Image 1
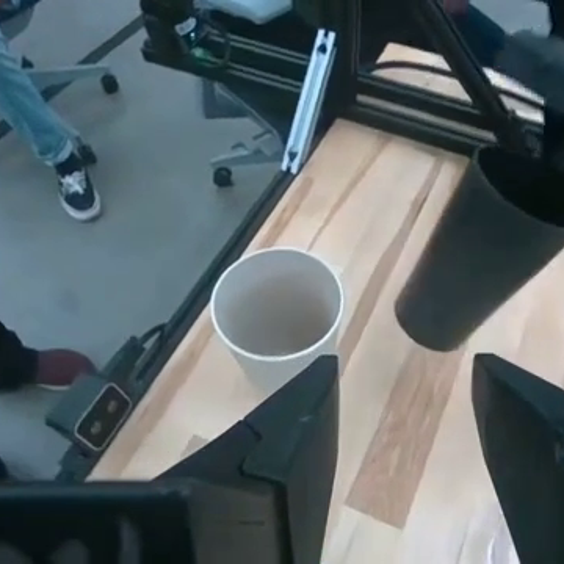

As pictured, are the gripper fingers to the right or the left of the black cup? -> left
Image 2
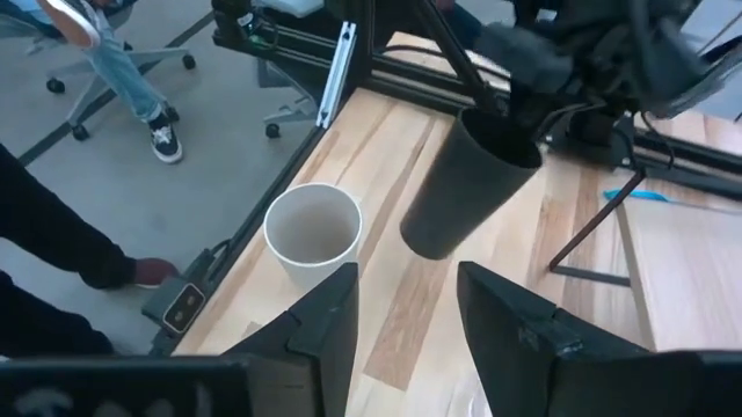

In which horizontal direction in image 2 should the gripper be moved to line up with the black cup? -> right
